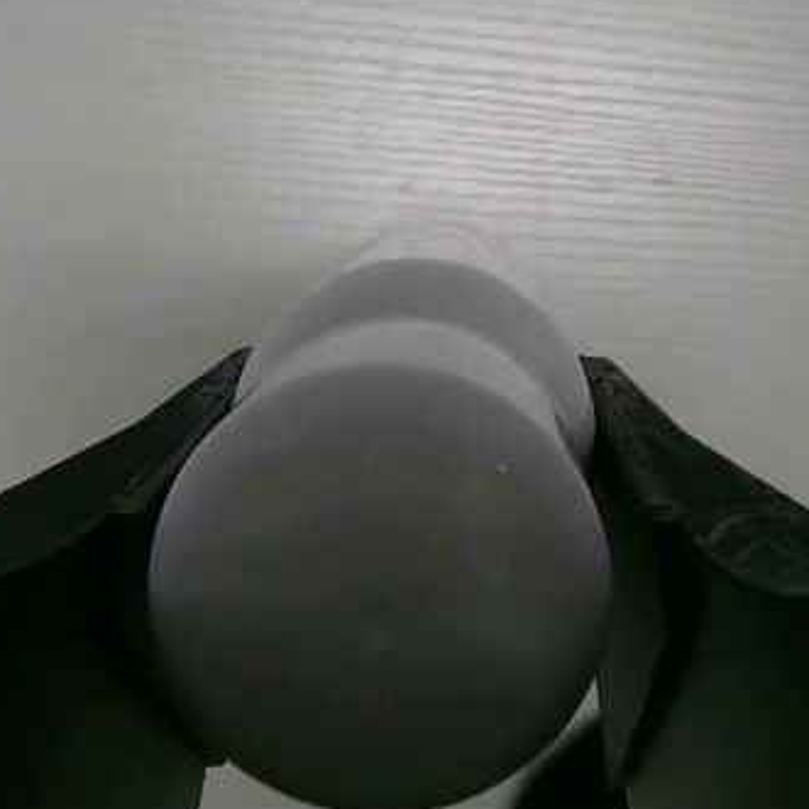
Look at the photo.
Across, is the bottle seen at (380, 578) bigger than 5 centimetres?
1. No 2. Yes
1. No
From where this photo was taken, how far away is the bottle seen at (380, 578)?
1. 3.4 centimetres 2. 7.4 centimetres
2. 7.4 centimetres
